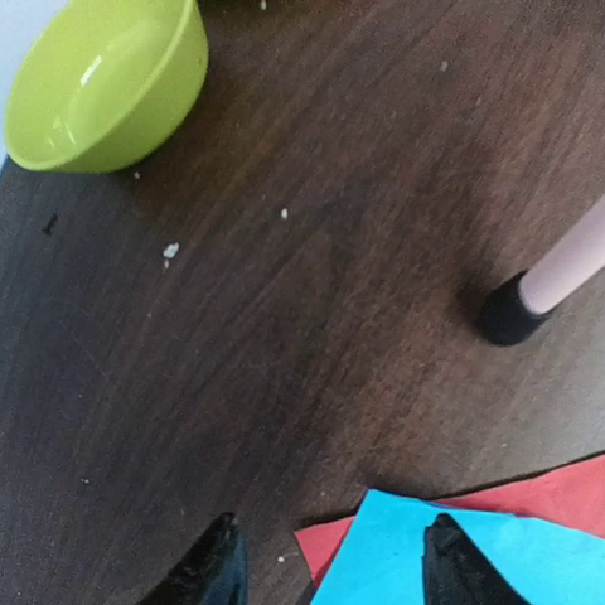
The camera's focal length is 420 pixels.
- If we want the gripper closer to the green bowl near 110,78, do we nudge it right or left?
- left
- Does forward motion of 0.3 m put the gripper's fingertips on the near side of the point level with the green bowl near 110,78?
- no
